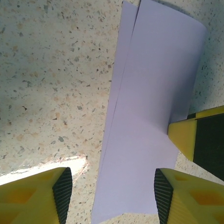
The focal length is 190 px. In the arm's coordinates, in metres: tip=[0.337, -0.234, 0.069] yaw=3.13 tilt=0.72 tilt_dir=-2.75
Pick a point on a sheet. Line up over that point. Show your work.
Sheet: at (153, 88)
Where the gripper would land: (62, 141)
Offset right in the image: about 0.098 m
Offset up in the image: about 0.031 m
Image right, in the arm's axes = (cos(yaw), sin(yaw)) = (cos(3.13), sin(3.13)) = (-1.000, 0.012)
Image up, in the arm's axes = (-sin(yaw), cos(yaw)) = (-0.012, -1.000)
Move = offset right * image right + offset up * image up = 0.098 * (-1.000, 0.012) + 0.031 * (-0.012, -1.000) = (-0.098, -0.030) m
New position = tip + move = (0.337, -0.234) + (-0.098, -0.030) = (0.239, -0.264) m
Distance to move = sqrt((-0.098)^2 + (-0.030)^2) = 0.102 m
Lined up before the move (within 0.02 m)? 0.102 >= 0.02, so no
